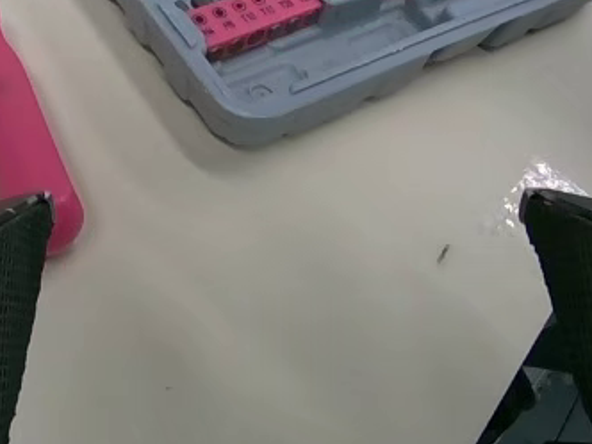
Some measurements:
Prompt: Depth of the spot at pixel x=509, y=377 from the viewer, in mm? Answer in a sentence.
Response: In camera coordinates, the spot at pixel x=509, y=377 has a depth of 200 mm.

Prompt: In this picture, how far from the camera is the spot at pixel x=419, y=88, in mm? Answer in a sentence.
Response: Relative to the camera, the spot at pixel x=419, y=88 sits at a depth of 250 mm.

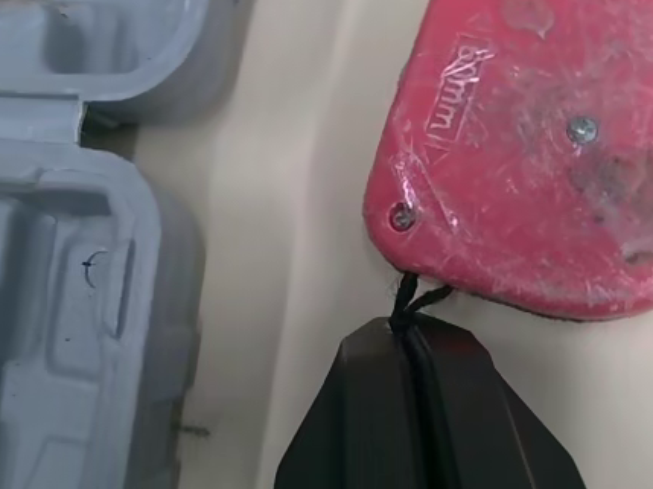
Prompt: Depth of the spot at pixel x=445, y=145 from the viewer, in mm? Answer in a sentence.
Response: In camera coordinates, the spot at pixel x=445, y=145 has a depth of 93 mm.

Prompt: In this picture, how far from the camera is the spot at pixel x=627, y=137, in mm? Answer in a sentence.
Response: Relative to the camera, the spot at pixel x=627, y=137 sits at a depth of 88 mm.

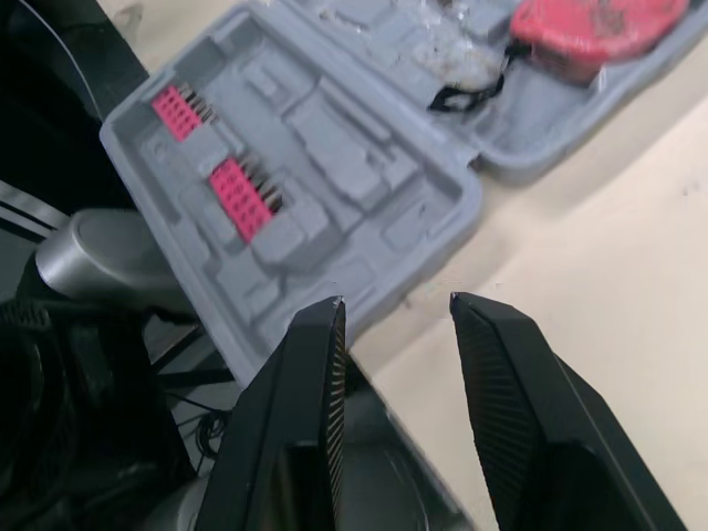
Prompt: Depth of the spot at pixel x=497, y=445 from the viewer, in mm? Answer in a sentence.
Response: In camera coordinates, the spot at pixel x=497, y=445 has a depth of 72 mm.

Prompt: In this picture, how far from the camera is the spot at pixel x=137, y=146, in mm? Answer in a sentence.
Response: Relative to the camera, the spot at pixel x=137, y=146 sits at a depth of 252 mm.

